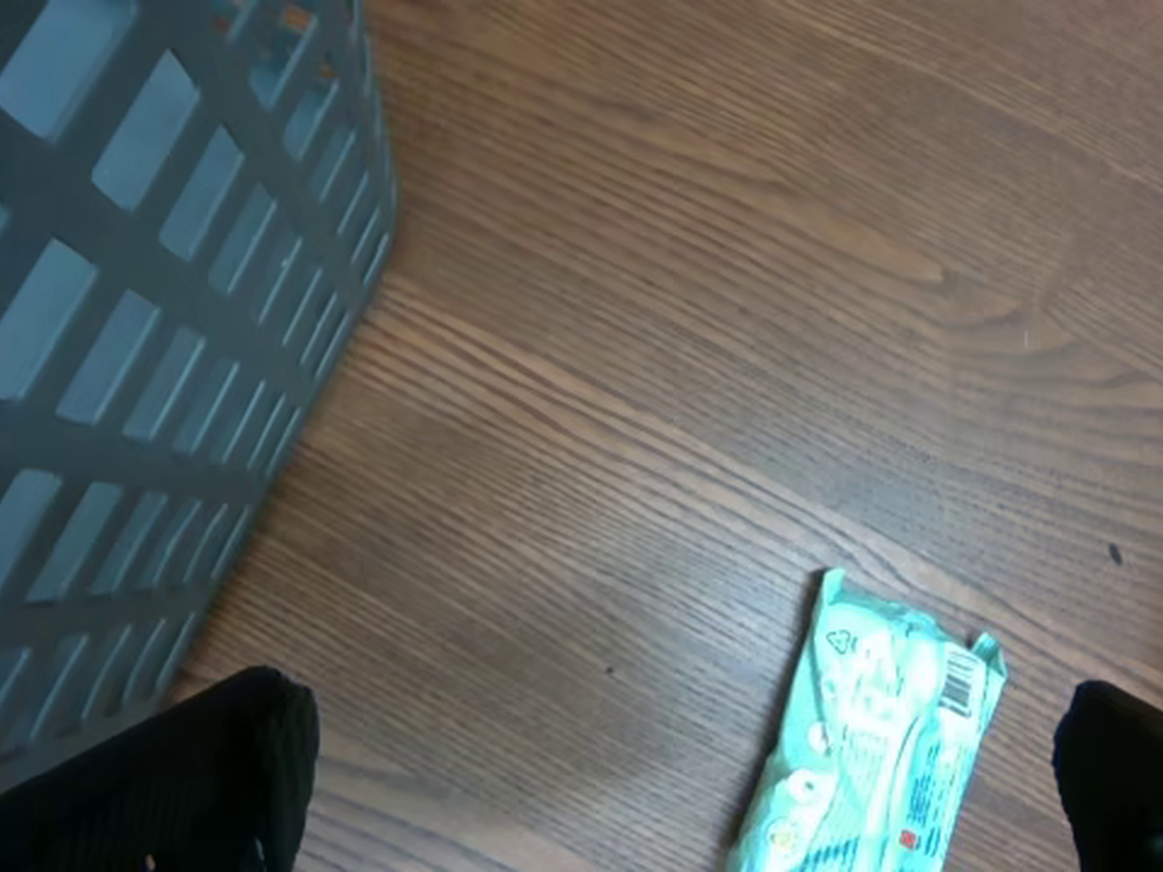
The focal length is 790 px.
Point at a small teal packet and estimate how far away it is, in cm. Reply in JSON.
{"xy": [892, 703], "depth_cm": 29.2}
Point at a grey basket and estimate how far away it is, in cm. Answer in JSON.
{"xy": [149, 192], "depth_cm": 14.1}
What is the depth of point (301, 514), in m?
0.304
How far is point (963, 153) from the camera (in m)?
0.367
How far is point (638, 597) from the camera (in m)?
0.313
